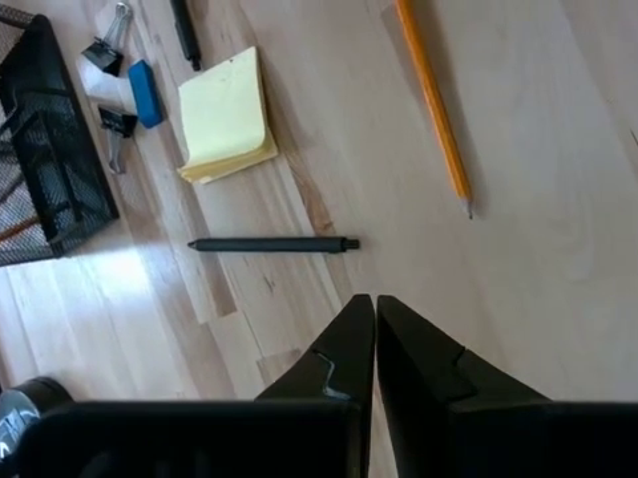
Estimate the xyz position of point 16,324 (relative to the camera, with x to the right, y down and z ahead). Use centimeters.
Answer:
(-34.6, 9.8, 50.7)

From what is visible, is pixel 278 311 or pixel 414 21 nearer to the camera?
pixel 414 21

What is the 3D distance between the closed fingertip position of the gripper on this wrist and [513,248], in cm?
14.4

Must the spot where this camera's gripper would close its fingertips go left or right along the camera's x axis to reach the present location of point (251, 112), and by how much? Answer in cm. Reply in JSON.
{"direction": "left", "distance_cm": 6.1}

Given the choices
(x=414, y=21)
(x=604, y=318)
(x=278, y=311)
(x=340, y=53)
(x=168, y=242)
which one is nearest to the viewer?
(x=604, y=318)

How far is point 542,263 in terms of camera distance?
21.6 cm

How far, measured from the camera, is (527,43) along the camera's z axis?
0.210 m

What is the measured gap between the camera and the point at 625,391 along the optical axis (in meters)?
0.202

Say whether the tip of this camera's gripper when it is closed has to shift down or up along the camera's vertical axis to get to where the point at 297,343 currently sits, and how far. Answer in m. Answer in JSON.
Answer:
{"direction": "down", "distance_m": 0.053}

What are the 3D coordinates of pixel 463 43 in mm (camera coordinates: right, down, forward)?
(77, -105, 226)

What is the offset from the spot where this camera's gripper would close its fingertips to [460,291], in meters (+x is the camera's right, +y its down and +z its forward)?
(0.064, 0.010, 0.131)

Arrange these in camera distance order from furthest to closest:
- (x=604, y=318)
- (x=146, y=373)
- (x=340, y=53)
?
(x=146, y=373), (x=340, y=53), (x=604, y=318)

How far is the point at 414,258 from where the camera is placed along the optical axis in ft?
0.827

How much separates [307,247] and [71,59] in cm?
29.9

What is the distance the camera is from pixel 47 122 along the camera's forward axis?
37.5cm

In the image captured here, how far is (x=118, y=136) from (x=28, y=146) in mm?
97

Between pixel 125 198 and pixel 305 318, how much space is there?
0.657ft

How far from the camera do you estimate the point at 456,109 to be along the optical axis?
231 millimetres

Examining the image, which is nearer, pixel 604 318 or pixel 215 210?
pixel 604 318

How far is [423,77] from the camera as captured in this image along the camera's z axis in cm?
23.4

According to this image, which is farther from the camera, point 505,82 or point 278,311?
point 278,311

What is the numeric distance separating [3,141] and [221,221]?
0.736 feet

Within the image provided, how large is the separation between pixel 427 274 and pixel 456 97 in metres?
0.100

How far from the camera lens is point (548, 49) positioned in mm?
205

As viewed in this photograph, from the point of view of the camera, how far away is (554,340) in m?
0.217

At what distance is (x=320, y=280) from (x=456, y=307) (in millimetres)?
90

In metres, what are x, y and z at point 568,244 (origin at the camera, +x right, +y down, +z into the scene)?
(0.125, 0.003, 0.209)
